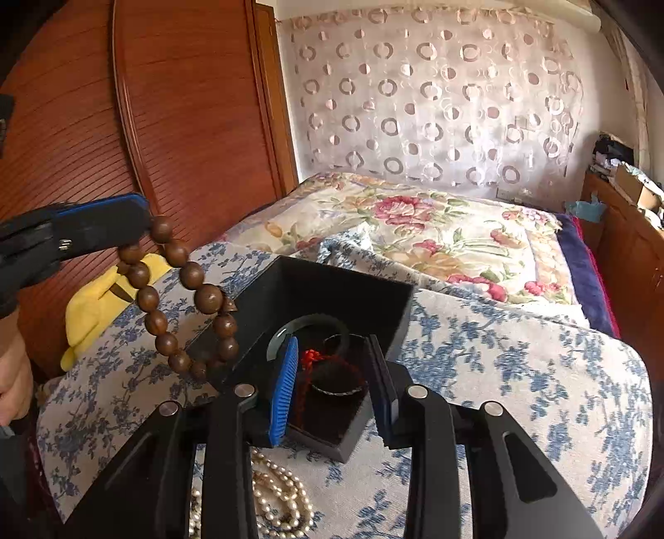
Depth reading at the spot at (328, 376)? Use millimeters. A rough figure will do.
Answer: Approximately 179 millimeters.
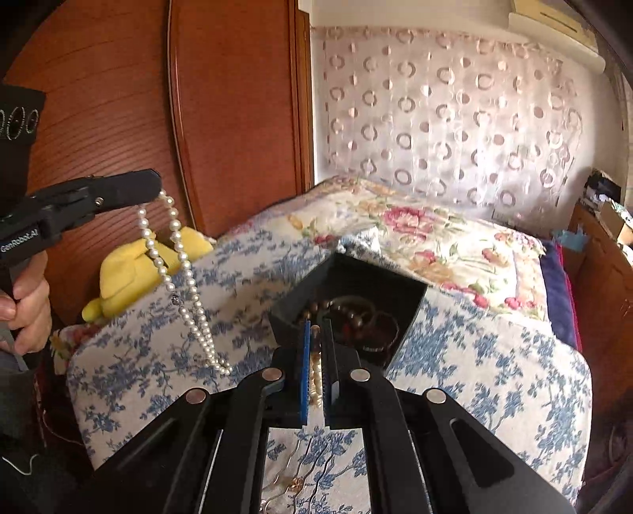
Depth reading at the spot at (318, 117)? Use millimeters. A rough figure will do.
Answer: Approximately 2017 millimeters.
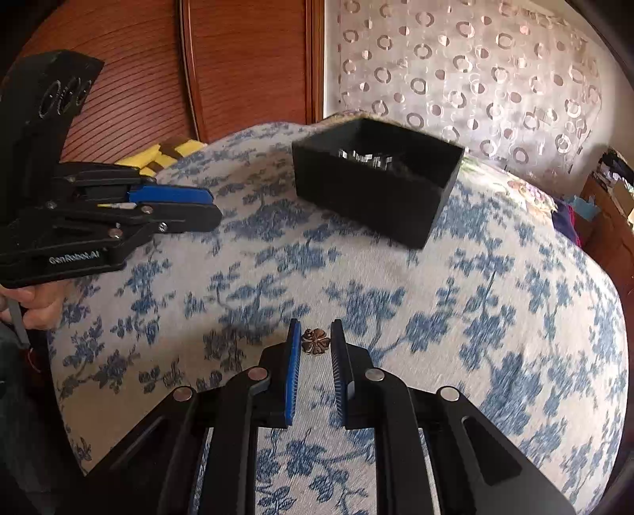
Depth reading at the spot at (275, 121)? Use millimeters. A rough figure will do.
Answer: Approximately 1059 millimeters.
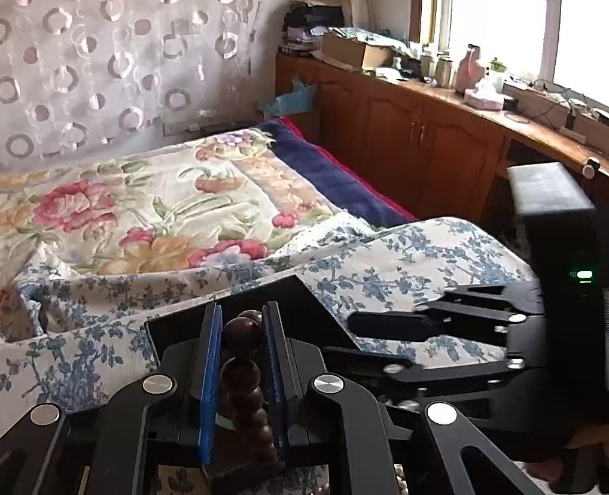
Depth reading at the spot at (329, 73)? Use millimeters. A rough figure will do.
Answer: Approximately 1804 millimeters.
